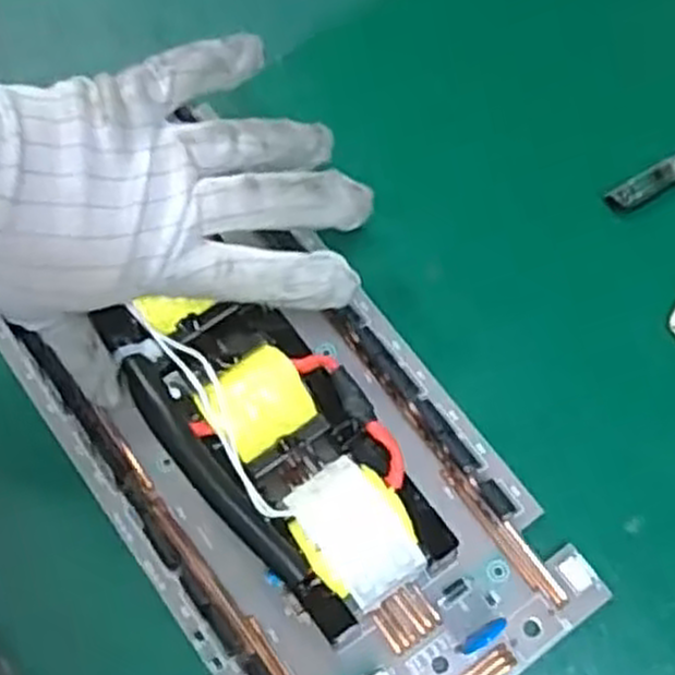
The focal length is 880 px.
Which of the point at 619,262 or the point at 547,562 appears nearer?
the point at 547,562

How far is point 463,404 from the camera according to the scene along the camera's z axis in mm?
364

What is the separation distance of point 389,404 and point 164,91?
0.494 ft

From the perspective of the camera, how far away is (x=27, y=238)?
0.298 meters

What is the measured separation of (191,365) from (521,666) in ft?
0.549

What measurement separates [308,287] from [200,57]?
0.333 feet

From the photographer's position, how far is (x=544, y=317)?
383 millimetres

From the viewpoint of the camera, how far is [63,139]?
12.05 inches

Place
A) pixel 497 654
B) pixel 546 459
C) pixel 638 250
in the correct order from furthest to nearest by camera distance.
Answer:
pixel 638 250 → pixel 546 459 → pixel 497 654

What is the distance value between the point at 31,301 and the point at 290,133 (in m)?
0.120

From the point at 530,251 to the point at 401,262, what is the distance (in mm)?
60

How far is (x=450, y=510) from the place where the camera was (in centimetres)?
34.2

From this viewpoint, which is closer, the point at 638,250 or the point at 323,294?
the point at 323,294

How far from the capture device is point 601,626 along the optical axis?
1.075 ft

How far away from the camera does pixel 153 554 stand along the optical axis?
1.113 ft

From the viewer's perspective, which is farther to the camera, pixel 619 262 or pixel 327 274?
pixel 619 262

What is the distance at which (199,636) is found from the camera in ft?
1.078

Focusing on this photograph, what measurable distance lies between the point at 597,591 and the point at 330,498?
112 millimetres

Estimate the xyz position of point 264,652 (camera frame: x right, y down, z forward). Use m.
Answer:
(-0.027, 0.119, 0.326)

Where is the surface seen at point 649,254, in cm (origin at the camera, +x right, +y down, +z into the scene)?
(14.1, -3.7, 39.1)

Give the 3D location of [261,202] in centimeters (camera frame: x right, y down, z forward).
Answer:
(-2.8, -5.0, 33.0)

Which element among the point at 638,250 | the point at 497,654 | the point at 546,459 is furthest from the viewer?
the point at 638,250

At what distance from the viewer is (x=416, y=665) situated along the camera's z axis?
1.052 feet
